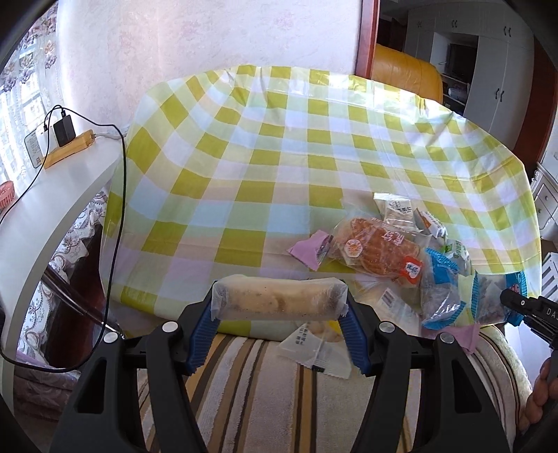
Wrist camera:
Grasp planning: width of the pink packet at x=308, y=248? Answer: It's about 0.033 metres across.
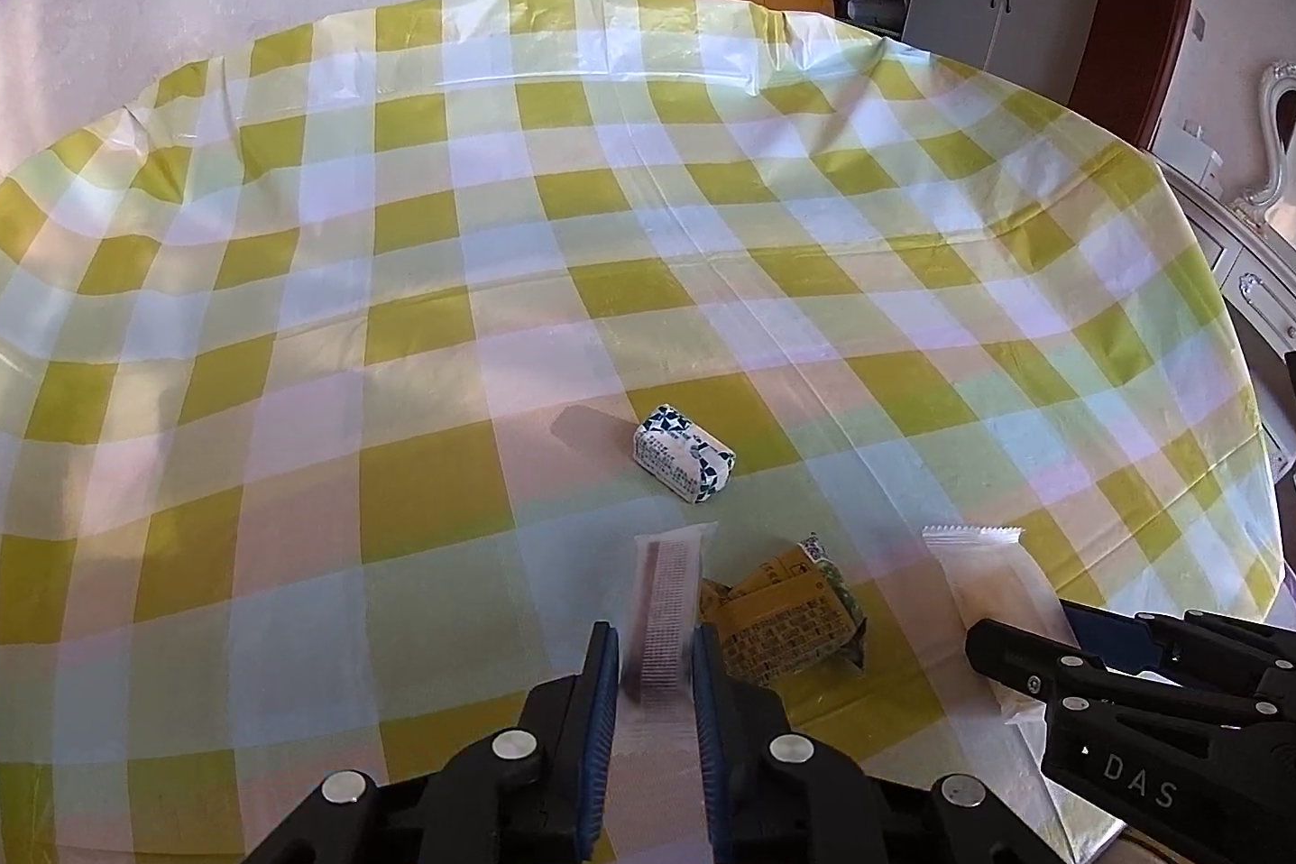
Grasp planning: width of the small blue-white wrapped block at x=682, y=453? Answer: It's about 0.025 metres across.
